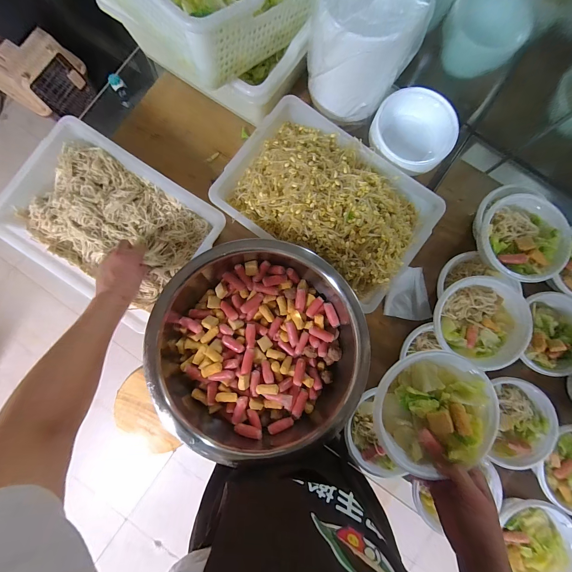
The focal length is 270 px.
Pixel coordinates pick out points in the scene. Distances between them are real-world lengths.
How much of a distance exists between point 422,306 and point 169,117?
74.6cm

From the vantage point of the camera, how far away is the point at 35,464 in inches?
10.33

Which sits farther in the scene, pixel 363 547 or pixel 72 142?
pixel 72 142

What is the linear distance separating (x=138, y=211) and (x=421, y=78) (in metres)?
0.719

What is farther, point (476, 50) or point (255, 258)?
point (476, 50)

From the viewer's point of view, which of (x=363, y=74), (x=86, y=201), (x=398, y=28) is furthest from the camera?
(x=86, y=201)

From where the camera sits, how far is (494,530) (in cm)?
31.8

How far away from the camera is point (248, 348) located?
1.742ft

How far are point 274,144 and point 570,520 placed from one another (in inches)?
36.37

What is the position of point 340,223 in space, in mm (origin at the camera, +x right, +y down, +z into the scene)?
(102, -116, 507)

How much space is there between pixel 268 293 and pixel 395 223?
0.281m

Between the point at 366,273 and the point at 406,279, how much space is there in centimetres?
13.6

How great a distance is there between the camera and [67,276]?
0.521 metres

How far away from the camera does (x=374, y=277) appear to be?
51.7 cm

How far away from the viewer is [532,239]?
49.8cm

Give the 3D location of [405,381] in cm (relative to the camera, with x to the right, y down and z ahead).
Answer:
(17.1, 13.6, 39.0)

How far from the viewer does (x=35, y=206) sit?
53.9cm

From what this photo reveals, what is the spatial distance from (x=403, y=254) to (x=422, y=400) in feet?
0.881

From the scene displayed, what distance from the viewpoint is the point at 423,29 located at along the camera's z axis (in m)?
0.439

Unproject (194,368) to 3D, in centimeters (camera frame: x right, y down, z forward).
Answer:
(-17.1, 15.4, 50.7)

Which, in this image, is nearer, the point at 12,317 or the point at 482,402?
the point at 482,402

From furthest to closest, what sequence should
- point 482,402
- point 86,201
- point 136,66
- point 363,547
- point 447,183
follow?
point 136,66 > point 447,183 > point 86,201 > point 482,402 > point 363,547

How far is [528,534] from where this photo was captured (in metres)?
0.529
